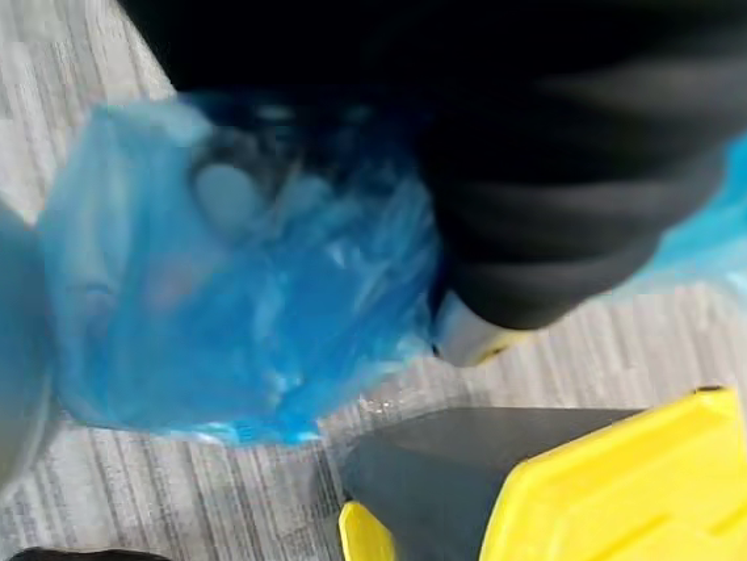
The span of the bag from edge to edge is 8 cm.
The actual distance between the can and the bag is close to 28 cm.
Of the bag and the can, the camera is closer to the bag.
